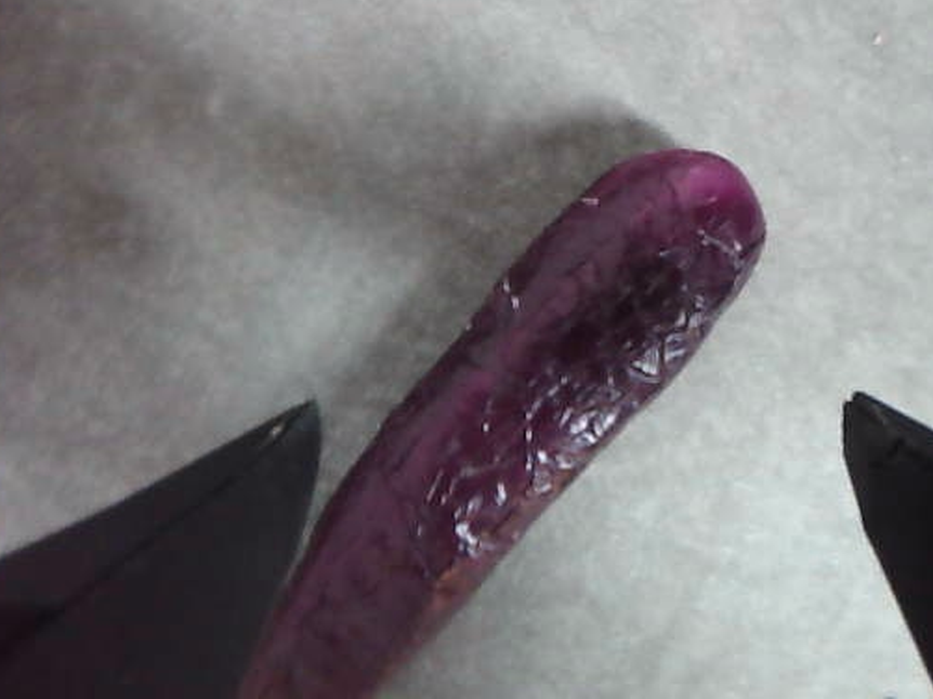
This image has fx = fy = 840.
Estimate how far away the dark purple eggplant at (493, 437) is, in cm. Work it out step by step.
Real span ~ 3.6 cm
Edge pixels: (425, 376), (557, 494)
Span in pixels = sqrt((557 - 425)**2 + (494 - 376)**2) = 177 px
Depth = focal length * real span / span in pixels = 840 * 3.6 / 177 = 17.1 cm
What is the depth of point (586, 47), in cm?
20.0
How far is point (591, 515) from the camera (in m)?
0.207
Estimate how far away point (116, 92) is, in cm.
18.2
